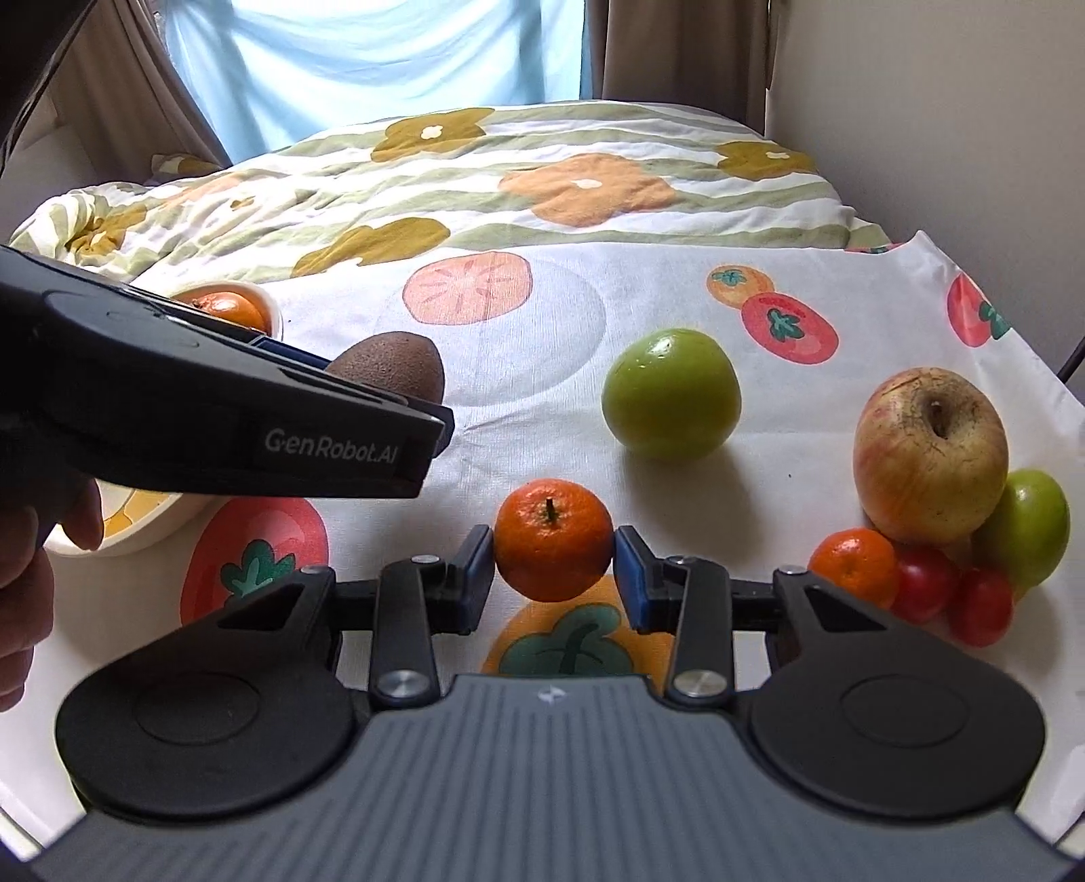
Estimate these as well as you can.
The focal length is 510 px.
1. If the yellow-red blemished apple located at [930, 456] stays put and the smooth green apple located at [671, 393] is nudged so they separate, which way is the smooth green apple located at [671, 393] nudged, right or left, as the camera sees it?
left
2. After a top-bottom mirror of this image, would the yellow-red blemished apple located at [930, 456] sit in the right or left half?
right
